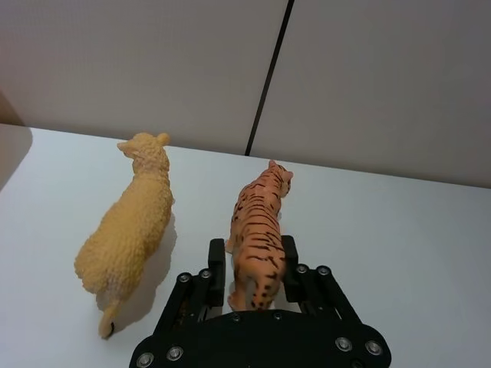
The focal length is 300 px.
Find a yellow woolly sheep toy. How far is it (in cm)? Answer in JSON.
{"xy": [134, 218], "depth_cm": 13.2}
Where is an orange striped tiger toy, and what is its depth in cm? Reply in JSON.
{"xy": [257, 241], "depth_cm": 15.3}
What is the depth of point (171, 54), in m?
0.216
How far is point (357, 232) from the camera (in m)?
0.234
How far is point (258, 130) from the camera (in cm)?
26.5
